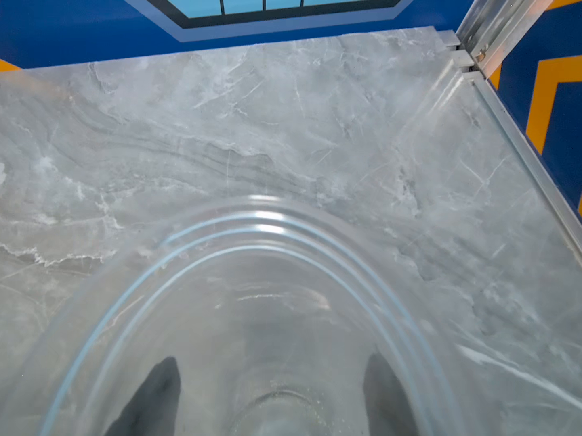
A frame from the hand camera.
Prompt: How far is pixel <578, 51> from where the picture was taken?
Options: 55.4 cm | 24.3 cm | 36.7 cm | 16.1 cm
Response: 24.3 cm

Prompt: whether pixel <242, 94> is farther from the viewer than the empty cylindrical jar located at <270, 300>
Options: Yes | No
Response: Yes

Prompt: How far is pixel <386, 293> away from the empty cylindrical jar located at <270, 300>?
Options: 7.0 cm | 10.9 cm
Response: 7.0 cm

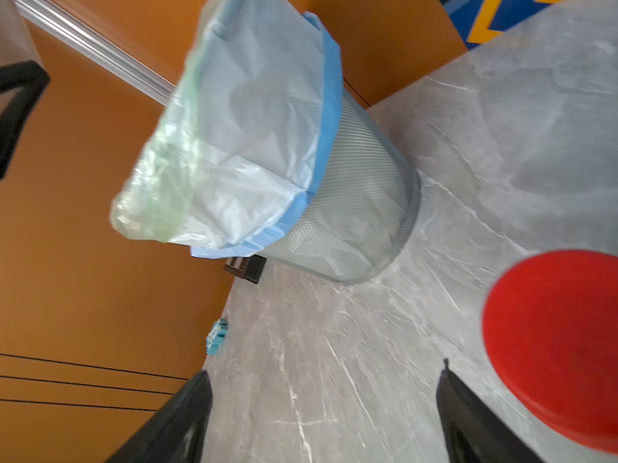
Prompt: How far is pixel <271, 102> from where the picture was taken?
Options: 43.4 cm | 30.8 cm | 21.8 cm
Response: 21.8 cm

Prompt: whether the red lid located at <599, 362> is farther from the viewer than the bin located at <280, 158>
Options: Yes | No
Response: No

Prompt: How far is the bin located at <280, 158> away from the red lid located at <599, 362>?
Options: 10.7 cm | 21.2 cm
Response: 21.2 cm

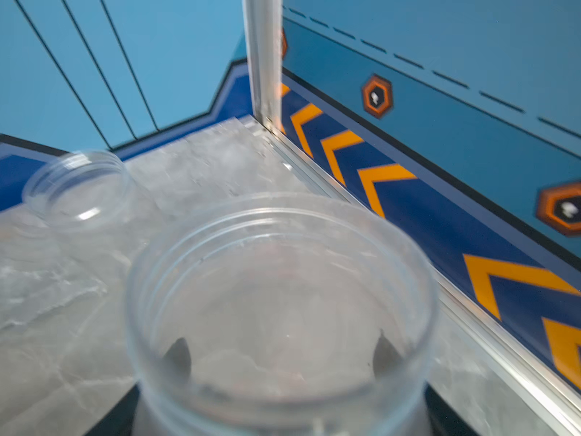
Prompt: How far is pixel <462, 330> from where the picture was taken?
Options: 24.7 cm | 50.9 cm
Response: 24.7 cm

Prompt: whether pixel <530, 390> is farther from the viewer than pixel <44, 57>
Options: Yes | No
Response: No

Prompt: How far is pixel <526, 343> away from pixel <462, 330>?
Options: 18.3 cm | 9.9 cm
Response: 9.9 cm

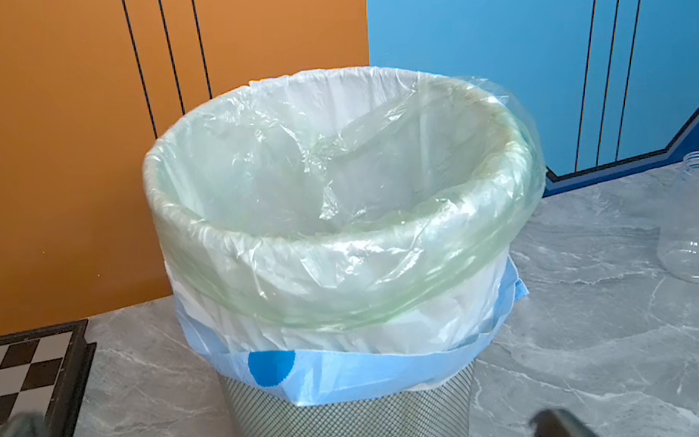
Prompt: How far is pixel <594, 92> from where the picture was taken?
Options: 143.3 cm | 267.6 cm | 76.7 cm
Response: 76.7 cm

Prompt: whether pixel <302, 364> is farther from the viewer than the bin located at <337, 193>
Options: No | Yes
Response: No

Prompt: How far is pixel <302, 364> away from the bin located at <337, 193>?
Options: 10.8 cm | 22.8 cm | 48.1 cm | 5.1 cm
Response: 22.8 cm

